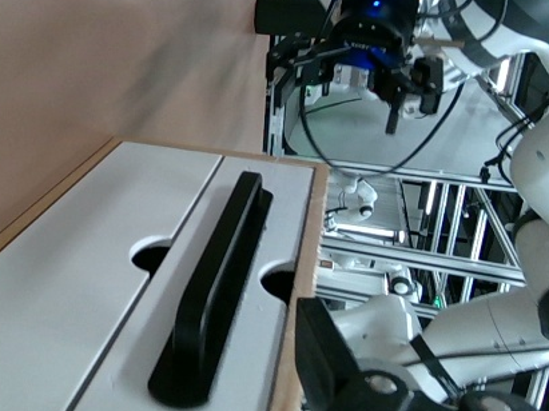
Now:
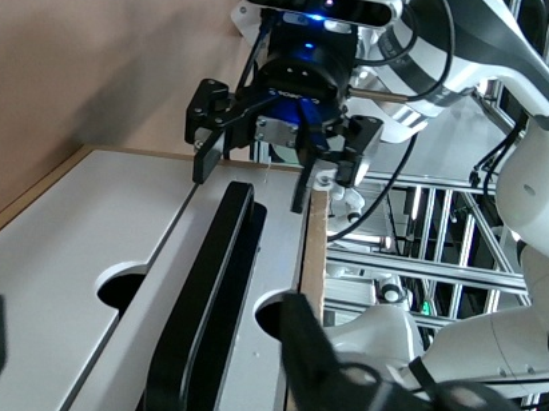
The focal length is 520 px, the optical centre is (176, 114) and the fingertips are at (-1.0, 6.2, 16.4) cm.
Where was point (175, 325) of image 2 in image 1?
[194, 284]
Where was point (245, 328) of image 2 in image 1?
[251, 289]
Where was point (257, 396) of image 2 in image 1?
[259, 339]
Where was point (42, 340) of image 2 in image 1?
[89, 293]
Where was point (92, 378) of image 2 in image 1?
[132, 320]
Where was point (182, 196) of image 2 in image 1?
[201, 181]
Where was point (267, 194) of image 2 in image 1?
[274, 182]
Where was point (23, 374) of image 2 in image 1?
[77, 317]
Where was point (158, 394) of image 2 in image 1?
[184, 331]
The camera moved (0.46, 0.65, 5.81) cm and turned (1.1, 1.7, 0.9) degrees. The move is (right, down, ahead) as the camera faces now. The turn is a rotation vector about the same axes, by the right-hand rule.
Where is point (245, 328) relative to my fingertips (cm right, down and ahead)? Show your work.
Match in image 1: (251, 289)
Lens distortion: small
Corrected for the turn = (251, 289) rotated by (-1.1, -1.7, -0.9) degrees = (239, 298)
Shift in y = 298 - 328 = -30 px
Pixels from centre = 298 - 114 = 184 px
Depth = (focal length * move down - pixels from centre * move ahead) / shift = (520 * 0.65 - 184 * 5.81) / (-30) = (338 - 1069.04) / (-30) = -731.04 / (-30) = 24.4 cm
Right of the camera: about 3.2 cm
Down from the camera: about 10.2 cm
From the fingertips = (right, down, depth) - fingertips = (3.2, 10.2, 24.4) - (-1.0, 6.2, 16.4) = (4.2, 4.0, 8.0) cm
Would closing now pinch that exact spot? no
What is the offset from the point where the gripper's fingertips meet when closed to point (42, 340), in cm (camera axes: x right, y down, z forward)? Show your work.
Match in image 1: (89, 293)
Lens distortion: small, but there's too little parallax to triangulate reliably
Depth by eye: about 24.0 cm
Right of the camera: about -6.3 cm
Down from the camera: about 10.6 cm
From the fingertips = (right, down, depth) - fingertips = (-6.3, 10.6, 24.0) - (-1.0, 6.2, 16.4) = (-5.3, 4.4, 7.6) cm
Would closing now pinch that exact spot? no
